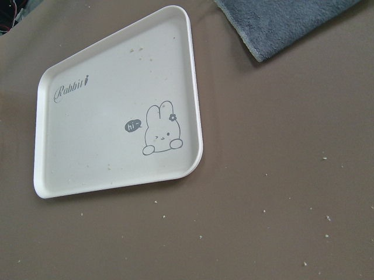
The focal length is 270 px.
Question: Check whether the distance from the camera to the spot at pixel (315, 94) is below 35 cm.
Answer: Yes.

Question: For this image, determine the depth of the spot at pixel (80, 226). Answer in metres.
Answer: Approx. 0.381 m.

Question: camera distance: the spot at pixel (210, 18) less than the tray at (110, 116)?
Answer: Yes.

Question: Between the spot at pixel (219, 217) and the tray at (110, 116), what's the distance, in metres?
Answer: Approx. 0.210 m.

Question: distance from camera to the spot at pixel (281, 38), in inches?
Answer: Approx. 10.4 in.

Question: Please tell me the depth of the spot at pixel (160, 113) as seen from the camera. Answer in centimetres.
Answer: Approx. 33.8 cm.

